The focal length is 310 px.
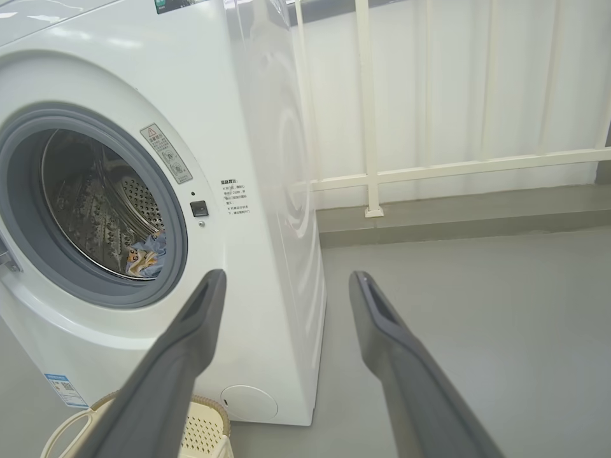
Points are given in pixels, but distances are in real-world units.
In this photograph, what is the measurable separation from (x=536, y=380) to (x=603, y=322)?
0.28 metres

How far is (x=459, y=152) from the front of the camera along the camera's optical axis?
1.33 metres

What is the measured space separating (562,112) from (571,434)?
3.791 ft

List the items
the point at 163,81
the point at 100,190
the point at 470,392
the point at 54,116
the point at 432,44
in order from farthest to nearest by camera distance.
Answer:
the point at 432,44
the point at 100,190
the point at 470,392
the point at 54,116
the point at 163,81

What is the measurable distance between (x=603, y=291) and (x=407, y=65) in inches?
37.68

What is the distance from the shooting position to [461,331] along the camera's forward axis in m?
0.79

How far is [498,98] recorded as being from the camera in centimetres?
124.1

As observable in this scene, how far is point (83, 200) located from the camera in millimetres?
748

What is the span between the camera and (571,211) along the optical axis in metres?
1.16

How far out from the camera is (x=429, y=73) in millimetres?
1210

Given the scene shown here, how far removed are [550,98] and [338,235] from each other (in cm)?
88.6

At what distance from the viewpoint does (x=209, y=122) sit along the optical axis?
0.36 m

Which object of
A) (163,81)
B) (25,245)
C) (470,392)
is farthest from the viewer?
(470,392)

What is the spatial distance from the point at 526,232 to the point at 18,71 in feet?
4.73

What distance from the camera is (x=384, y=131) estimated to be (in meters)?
1.33

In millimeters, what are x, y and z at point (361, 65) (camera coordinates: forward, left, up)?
(1185, -197, 585)

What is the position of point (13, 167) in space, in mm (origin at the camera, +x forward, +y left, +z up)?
(452, 460, 99)

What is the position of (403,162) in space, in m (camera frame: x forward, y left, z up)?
(1.366, -0.403, 0.275)

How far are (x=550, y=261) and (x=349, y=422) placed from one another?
843 millimetres

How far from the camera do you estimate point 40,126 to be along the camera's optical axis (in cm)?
40.6

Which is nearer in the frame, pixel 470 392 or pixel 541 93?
pixel 470 392

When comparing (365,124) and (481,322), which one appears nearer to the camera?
(481,322)

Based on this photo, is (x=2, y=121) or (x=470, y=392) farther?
(x=470, y=392)
